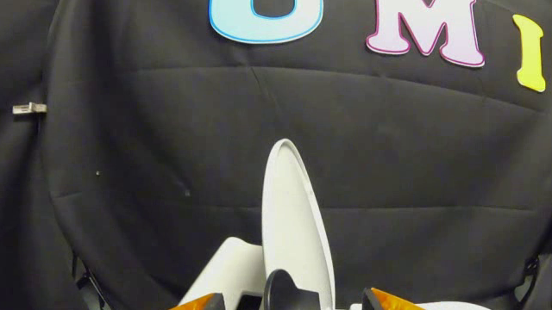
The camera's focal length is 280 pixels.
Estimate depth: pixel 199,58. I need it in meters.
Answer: 0.655 m.
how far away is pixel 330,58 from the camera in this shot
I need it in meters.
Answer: 0.649 m.
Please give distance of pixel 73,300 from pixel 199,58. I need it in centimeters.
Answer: 100.4 cm.
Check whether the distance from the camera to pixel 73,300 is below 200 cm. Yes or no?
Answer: Yes.
